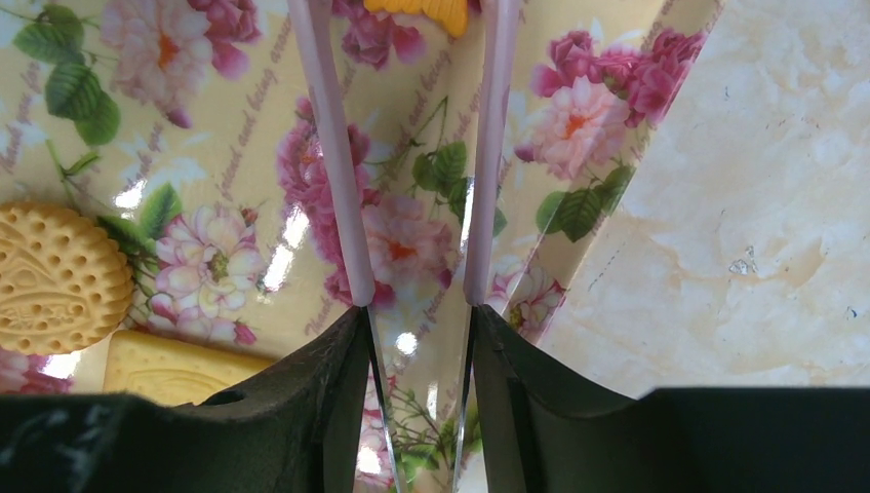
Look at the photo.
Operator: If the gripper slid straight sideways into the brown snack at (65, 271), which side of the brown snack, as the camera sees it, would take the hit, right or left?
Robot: Right.
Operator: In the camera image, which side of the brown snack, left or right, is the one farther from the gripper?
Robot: Left.
